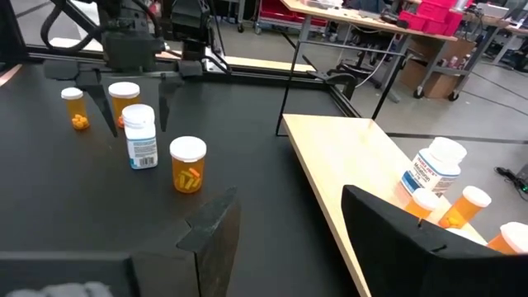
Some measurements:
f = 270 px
In the robot's view, is the bottle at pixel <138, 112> wider than 20 mm? yes
To end up at the bottle, should the large white cap at pixel <475, 195> be nudged left or right? left
in the photo, does the large white cap at pixel <475, 195> have to go down or up to get to the bottle? up
